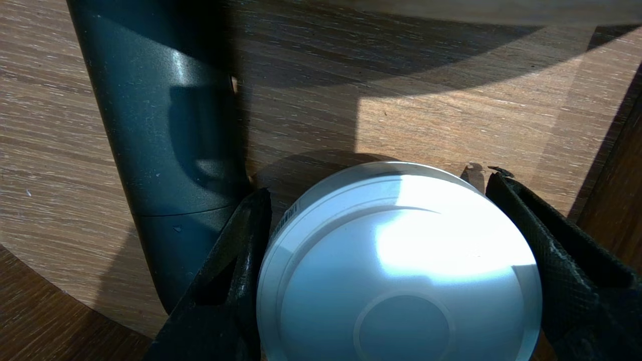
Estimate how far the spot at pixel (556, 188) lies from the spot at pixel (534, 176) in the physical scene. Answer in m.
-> 0.011 m.
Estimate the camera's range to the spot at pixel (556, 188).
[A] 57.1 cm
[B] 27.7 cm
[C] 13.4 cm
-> C
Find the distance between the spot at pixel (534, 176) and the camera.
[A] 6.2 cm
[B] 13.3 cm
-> B
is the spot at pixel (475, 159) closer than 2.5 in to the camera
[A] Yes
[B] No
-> B
